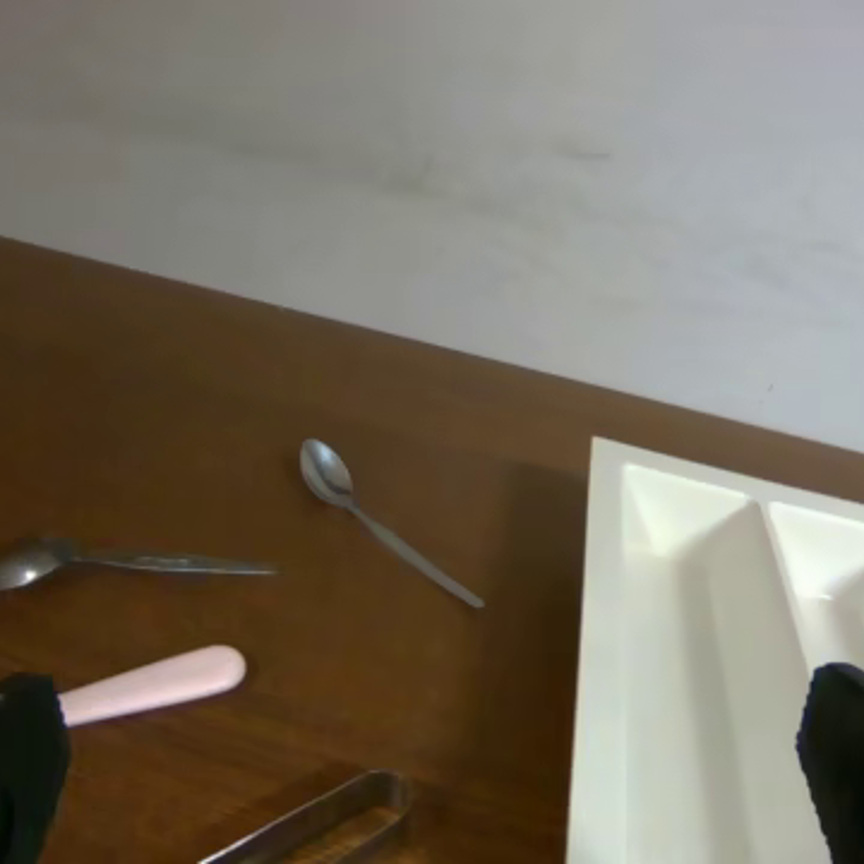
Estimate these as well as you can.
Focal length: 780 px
Q: Please say whether the slim silver utensil at (327, 476) lies to the right of the robot's hand. Return a boolean.
A: false
Q: How far back from the lens is the slim silver utensil at (327, 476) in mm? Roughly is fine. Digits only.
A: 438
